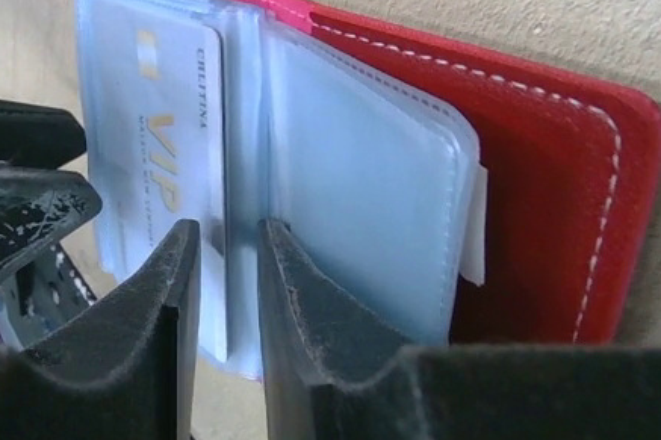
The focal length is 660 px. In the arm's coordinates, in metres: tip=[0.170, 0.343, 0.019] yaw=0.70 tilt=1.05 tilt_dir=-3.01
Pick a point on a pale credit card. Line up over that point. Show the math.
Pale credit card: pixel (153, 50)
Where the gripper would land: (227, 230)
Error right in the picture ~ -0.024 m
Error up in the picture ~ 0.037 m
Picture right, in the arm's axes = (cos(yaw), sin(yaw)) = (cos(0.70), sin(0.70)) = (0.765, 0.644)
Picture up, in the arm's axes = (-sin(yaw), cos(yaw)) = (-0.644, 0.765)
Move = error right * picture right + error up * picture up = -0.024 * (0.765, 0.644) + 0.037 * (-0.644, 0.765) = (-0.042, 0.013) m
Target = tip + move = (0.170, 0.343) + (-0.042, 0.013) = (0.128, 0.356) m
Distance to move = sqrt((-0.042)**2 + 0.013**2) = 0.044 m
Lined up before moving (within 0.02 m)? 0.044 >= 0.02, so no
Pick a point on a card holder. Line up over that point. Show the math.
Card holder: pixel (572, 130)
Where the gripper would land: (227, 230)
Error right in the picture ~ 0.068 m
Error up in the picture ~ 0.043 m
Picture right, in the arm's axes = (cos(yaw), sin(yaw)) = (cos(0.70), sin(0.70)) = (0.765, 0.644)
Picture up, in the arm's axes = (-sin(yaw), cos(yaw)) = (-0.644, 0.765)
Move = error right * picture right + error up * picture up = 0.068 * (0.765, 0.644) + 0.043 * (-0.644, 0.765) = (0.024, 0.077) m
Target = tip + move = (0.170, 0.343) + (0.024, 0.077) = (0.194, 0.420) m
Distance to move = sqrt(0.024**2 + 0.077**2) = 0.081 m
Lined up before moving (within 0.02 m)? 0.081 >= 0.02, so no
